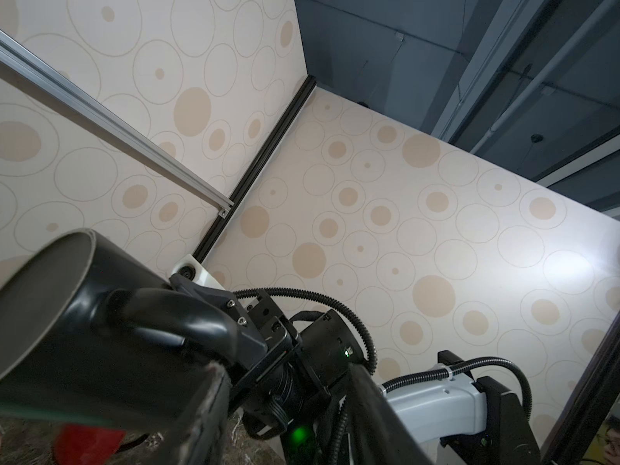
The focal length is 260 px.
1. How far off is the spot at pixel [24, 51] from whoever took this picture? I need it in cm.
Approx. 28.5 centimeters
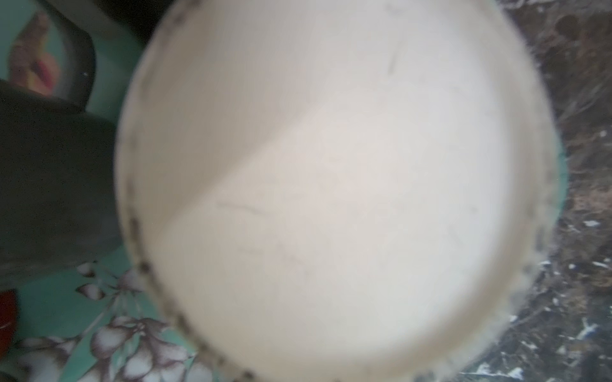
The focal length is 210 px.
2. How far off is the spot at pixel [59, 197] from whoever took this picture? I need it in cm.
Approx. 7.7 centimeters
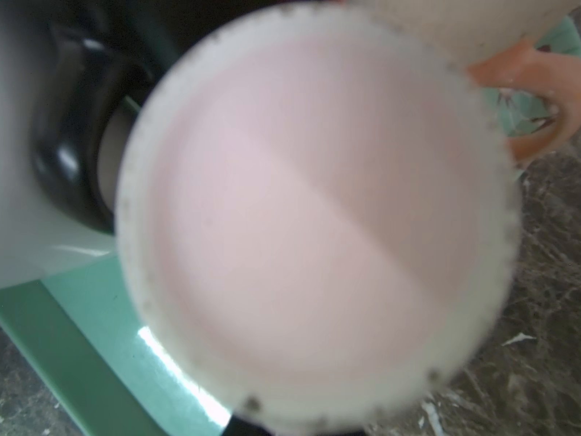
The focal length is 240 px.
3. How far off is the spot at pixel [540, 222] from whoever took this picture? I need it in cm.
Approx. 13.4 centimeters
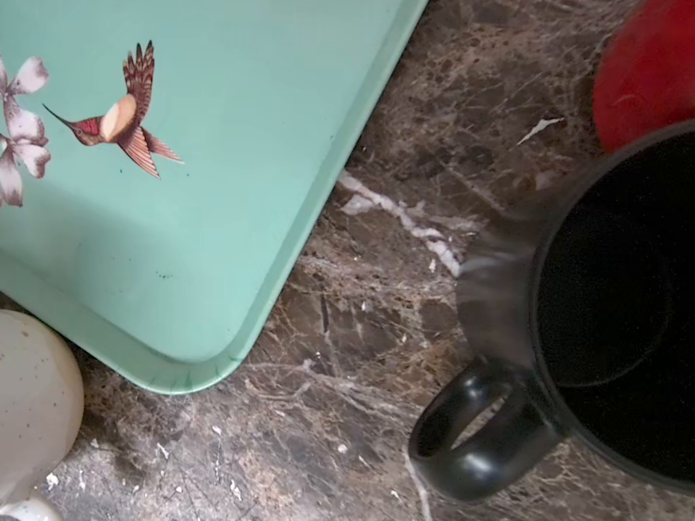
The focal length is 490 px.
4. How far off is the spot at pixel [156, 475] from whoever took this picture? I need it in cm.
Approx. 22.9 centimeters
